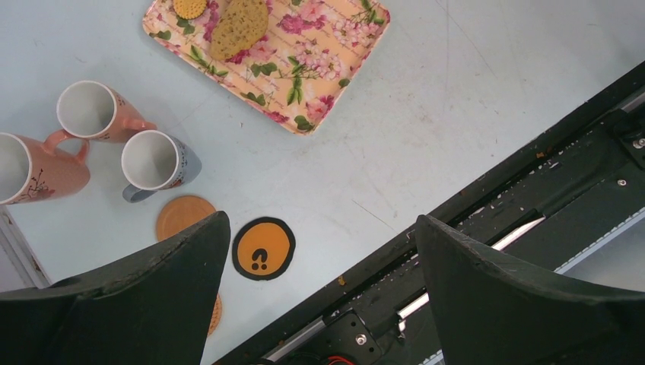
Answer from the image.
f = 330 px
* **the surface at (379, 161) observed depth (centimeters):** 44.6
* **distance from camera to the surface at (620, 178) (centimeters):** 42.3
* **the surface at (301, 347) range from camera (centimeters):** 43.1
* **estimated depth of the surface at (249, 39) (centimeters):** 43.6
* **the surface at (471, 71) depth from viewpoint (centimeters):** 44.7
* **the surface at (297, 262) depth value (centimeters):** 44.3
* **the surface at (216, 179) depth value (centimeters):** 45.5
